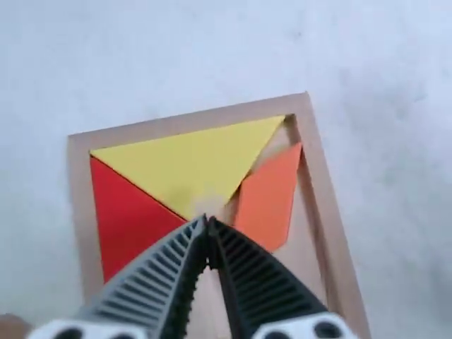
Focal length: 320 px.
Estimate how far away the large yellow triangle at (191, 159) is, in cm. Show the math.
Real span ≈ 3.4 cm
Endpoints: (187, 133), (199, 200)
Span in the image = √((199 - 187)² + (200 - 133)²) = 68 px
Depth = focal length · real span / span in the image = 320 · 3.4 / 68 = 16.0 cm
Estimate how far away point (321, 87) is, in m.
0.166
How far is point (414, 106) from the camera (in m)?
0.163
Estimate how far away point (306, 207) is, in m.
0.155
